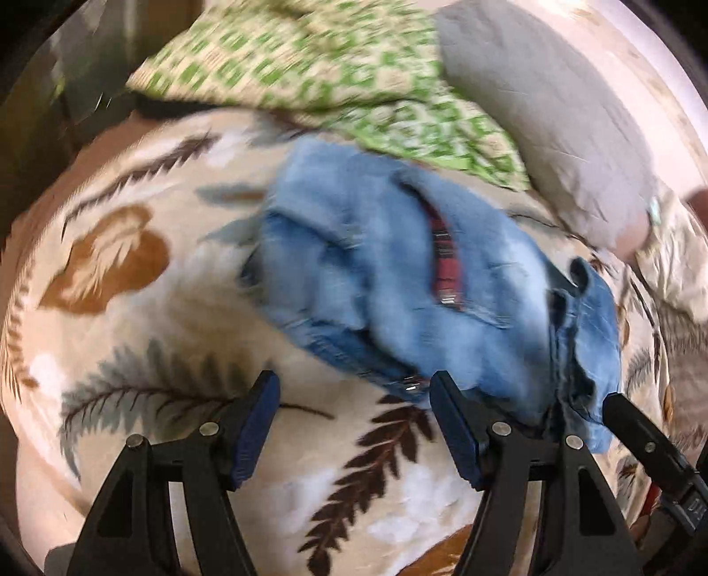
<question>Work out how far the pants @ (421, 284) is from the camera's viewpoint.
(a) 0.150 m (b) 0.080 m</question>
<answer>(a) 0.150 m</answer>
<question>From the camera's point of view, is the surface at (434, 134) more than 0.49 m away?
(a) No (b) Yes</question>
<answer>(a) No</answer>
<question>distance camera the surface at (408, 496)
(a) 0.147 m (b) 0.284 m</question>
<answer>(a) 0.147 m</answer>
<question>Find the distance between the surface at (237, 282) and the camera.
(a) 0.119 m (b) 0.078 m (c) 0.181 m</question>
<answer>(c) 0.181 m</answer>
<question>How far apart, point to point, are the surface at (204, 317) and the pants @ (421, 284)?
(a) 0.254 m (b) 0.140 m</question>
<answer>(b) 0.140 m</answer>
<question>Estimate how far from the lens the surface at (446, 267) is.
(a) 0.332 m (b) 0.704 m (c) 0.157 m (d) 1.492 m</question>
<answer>(c) 0.157 m</answer>
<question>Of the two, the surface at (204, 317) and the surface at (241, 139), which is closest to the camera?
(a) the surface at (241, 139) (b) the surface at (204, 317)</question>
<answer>(b) the surface at (204, 317)</answer>
